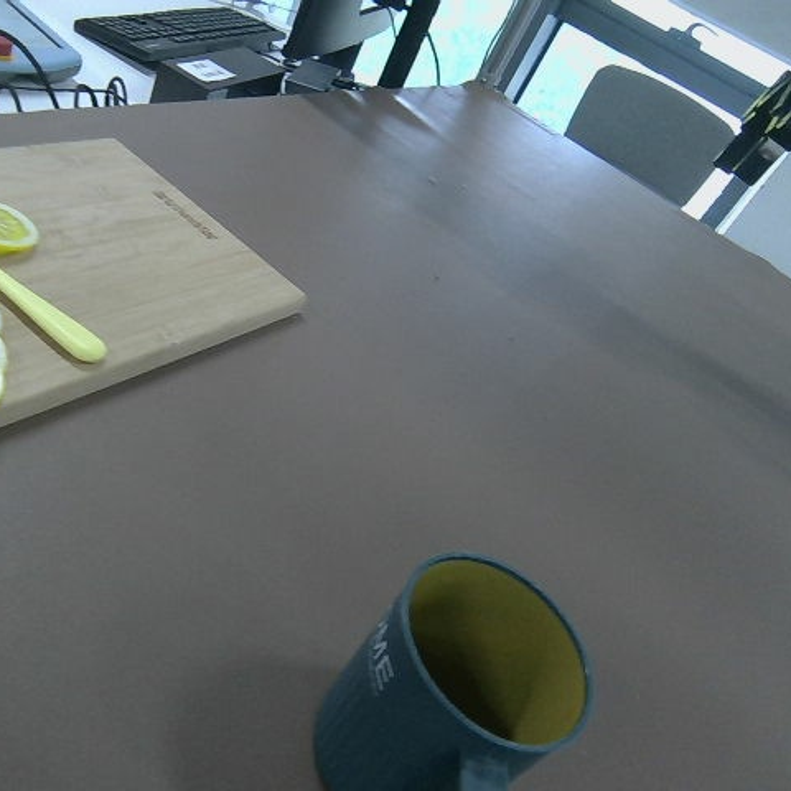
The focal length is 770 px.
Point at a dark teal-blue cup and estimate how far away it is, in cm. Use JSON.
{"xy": [467, 684], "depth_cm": 35.0}
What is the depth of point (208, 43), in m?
1.21
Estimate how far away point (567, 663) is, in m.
0.31
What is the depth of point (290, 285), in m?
0.59
